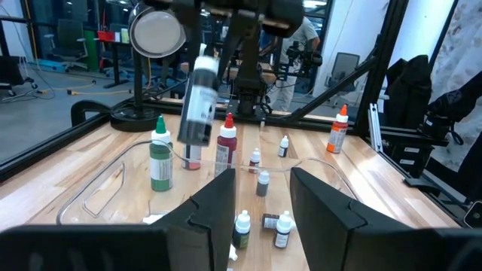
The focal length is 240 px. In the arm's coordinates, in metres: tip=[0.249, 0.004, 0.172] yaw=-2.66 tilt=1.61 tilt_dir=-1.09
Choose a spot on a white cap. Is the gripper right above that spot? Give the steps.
White cap: pixel (243, 225)
Spot straight below the gripper: below the image
Error right in the image ≈ 0.007 m
Error up in the image ≈ 0.151 m
Image right, in the arm's axes = (cos(yaw), sin(yaw)) = (cos(-2.66), sin(-2.66)) = (-0.886, -0.463)
Image up, in the arm's axes = (-sin(yaw), cos(yaw)) = (0.463, -0.886)
Move = error right * image right + error up * image up = 0.007 * (-0.886, -0.463) + 0.151 * (0.463, -0.886) = (0.064, -0.137) m
Goal = tip + move = (0.249, 0.004) + (0.064, -0.137) = (0.313, -0.133) m
Length of the move = sqrt(0.064^2 + (-0.137)^2) = 0.151 m
Lined up (within 0.02 m)? 0.151 >= 0.02, so no
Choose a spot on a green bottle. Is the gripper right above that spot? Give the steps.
Green bottle: pixel (161, 155)
Spot straight below the gripper: below the image
Error right in the image ≈ -0.124 m
Error up in the image ≈ 0.246 m
Image right, in the arm's axes = (cos(yaw), sin(yaw)) = (cos(-2.66), sin(-2.66)) = (-0.886, -0.463)
Image up, in the arm's axes = (-sin(yaw), cos(yaw)) = (0.463, -0.886)
Move = error right * image right + error up * image up = -0.124 * (-0.886, -0.463) + 0.246 * (0.463, -0.886) = (0.224, -0.161) m
Goal = tip + move = (0.249, 0.004) + (0.224, -0.161) = (0.473, -0.157) m
Length of the move = sqrt(0.224^2 + (-0.161)^2) = 0.276 m
Lined up (within 0.02 m)? 0.276 >= 0.02, so no
